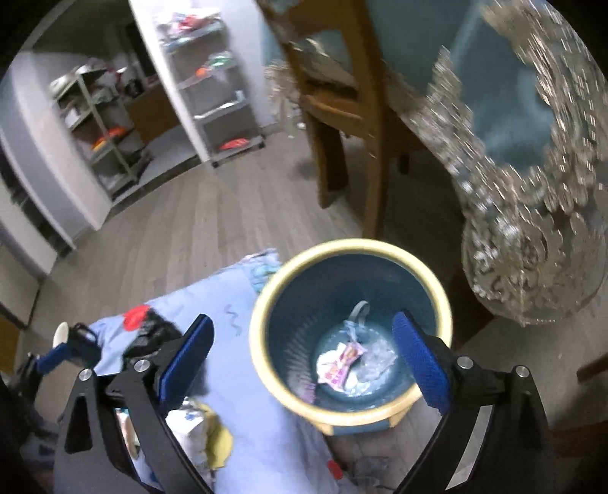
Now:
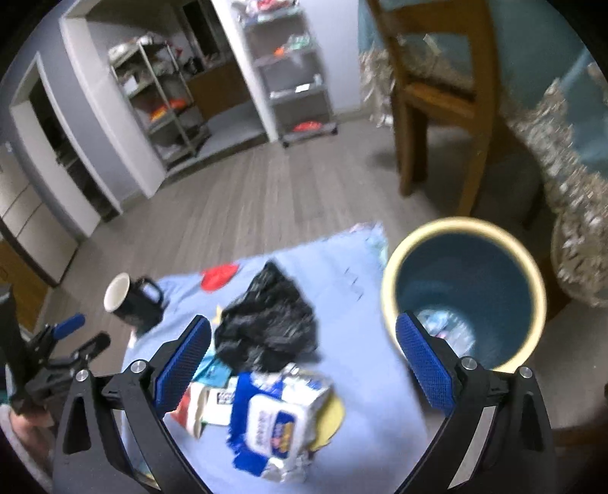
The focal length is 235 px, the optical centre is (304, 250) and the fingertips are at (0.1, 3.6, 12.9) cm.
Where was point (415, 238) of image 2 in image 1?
[294, 267]
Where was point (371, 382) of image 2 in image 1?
[251, 413]
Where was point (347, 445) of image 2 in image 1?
[239, 467]
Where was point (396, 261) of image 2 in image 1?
[268, 294]
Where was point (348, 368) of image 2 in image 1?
[231, 400]
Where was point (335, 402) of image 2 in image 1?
[223, 429]
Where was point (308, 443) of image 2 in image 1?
[204, 465]
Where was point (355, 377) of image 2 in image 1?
[238, 408]
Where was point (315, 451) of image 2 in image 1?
[215, 471]
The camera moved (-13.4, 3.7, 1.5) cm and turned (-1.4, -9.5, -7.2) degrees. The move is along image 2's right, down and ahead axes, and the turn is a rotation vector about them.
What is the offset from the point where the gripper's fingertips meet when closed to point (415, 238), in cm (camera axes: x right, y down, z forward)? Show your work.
In image 1: (294, 267)
Lens distortion: too large to triangulate
Depth: about 33.0 cm
Right of the camera: about 16.9 cm
Down from the camera: about -1.8 cm
Offset = (right, down, depth) - fingertips = (16.9, -1.8, 33.0) - (0.1, 3.6, 12.9) = (16.8, -5.4, 20.1) cm
Would closing now pinch that exact spot? no
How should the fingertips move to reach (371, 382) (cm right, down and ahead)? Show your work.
In image 1: (251, 413)
Lens distortion: too large to triangulate
Depth: about 24.4 cm
Right of the camera: about 8.0 cm
Down from the camera: about 16.0 cm
Offset = (right, down, depth) - fingertips = (8.0, 16.0, 24.4) - (0.1, 3.6, 12.9) = (7.9, 12.4, 11.5) cm
Would closing now pinch that exact spot? no
